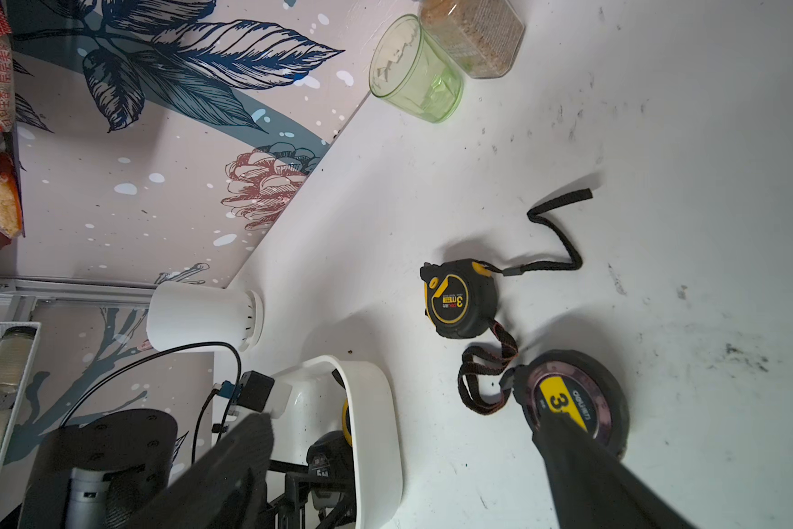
Compared with the fingertips, the metal-capped spice jar at <470, 19> sits off to the side by 5 centimetres to the right.
To bring the jaws onto the metal-capped spice jar at <470, 19> vertically in the wrist view, the gripper should travel 13 centimetres up.
